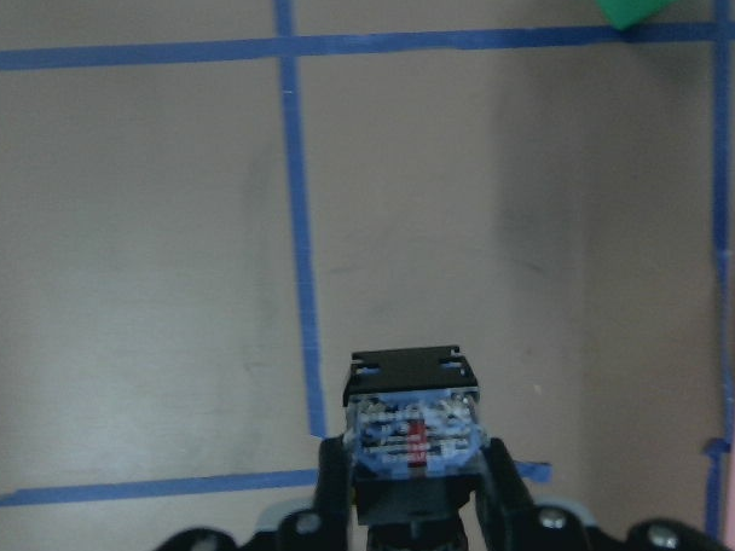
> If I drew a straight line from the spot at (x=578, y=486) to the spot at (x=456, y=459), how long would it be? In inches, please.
~9.4 inches
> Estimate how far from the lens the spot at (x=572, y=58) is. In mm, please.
Roughly 300 millimetres from the viewpoint.
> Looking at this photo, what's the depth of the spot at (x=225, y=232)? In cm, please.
Estimated at 30.3 centimetres.
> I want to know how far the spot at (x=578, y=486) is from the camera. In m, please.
Roughly 0.336 metres.
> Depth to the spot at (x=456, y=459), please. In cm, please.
Approximately 13.8 centimetres.
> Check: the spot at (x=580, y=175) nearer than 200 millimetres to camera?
No
